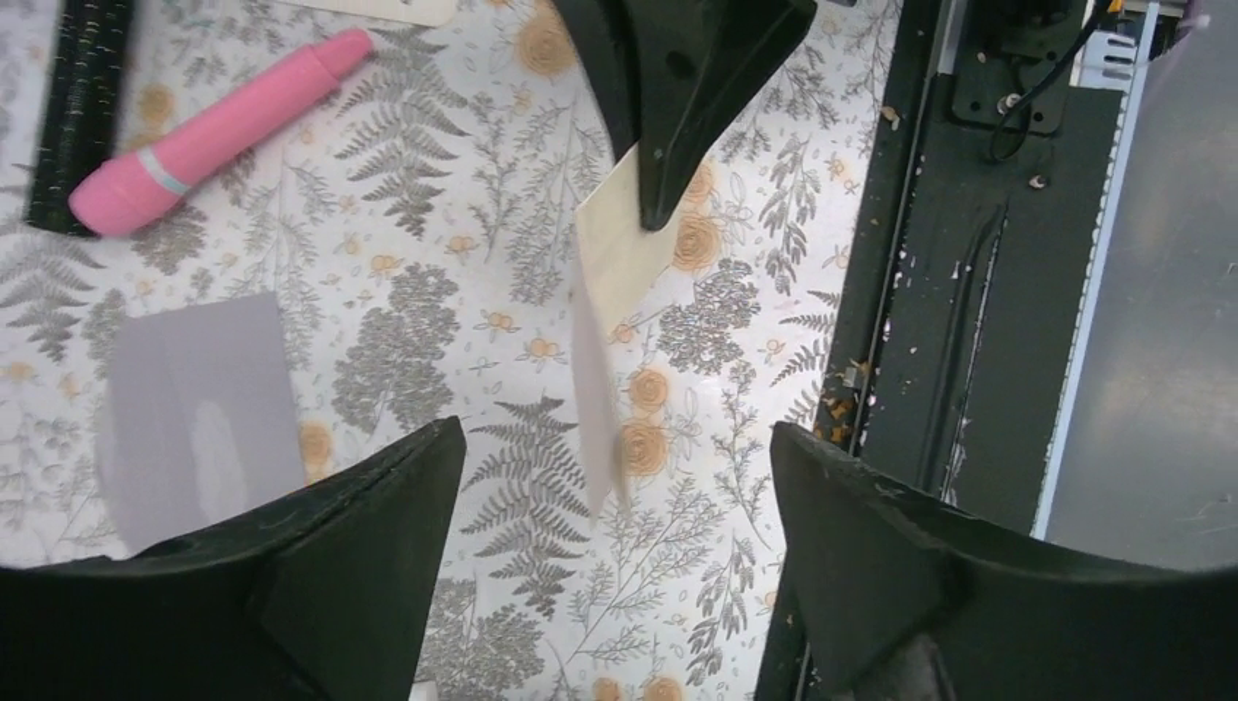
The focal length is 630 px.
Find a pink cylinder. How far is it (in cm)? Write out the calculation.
Location: (219, 132)
Endpoints: (78, 221), (371, 49)
Span in the image = sqrt((371 - 78)**2 + (221 - 49)**2) = 340 px
Real span ~ 23.5 cm
Depth = focal length * real span / span in the image = 630 * 23.5 / 340 = 43.5 cm
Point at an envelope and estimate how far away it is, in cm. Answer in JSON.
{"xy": [197, 395], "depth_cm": 46.6}
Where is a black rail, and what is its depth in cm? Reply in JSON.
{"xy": [949, 292], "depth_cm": 41.7}
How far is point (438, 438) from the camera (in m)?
0.14
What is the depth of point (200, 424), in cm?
46.5
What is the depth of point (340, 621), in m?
0.09
